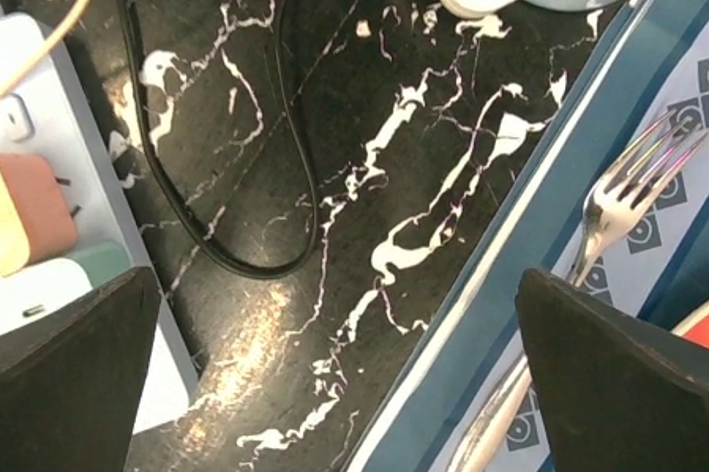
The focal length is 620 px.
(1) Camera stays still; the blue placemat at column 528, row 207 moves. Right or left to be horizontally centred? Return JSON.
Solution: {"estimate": "left"}
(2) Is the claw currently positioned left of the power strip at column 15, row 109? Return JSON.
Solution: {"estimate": false}
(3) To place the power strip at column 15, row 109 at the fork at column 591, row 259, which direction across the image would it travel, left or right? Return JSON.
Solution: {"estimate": "right"}
